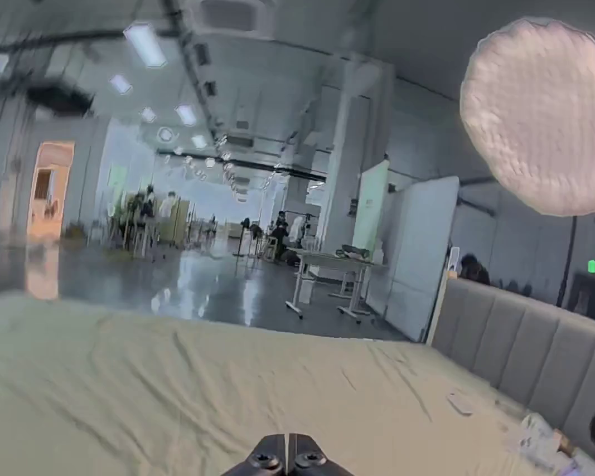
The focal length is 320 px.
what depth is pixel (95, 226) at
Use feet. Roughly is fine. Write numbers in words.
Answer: nineteen feet
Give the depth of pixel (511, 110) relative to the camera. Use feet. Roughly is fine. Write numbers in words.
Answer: four feet
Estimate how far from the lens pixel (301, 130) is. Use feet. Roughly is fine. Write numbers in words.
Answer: twenty-six feet
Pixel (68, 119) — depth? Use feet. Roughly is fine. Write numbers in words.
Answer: nineteen feet
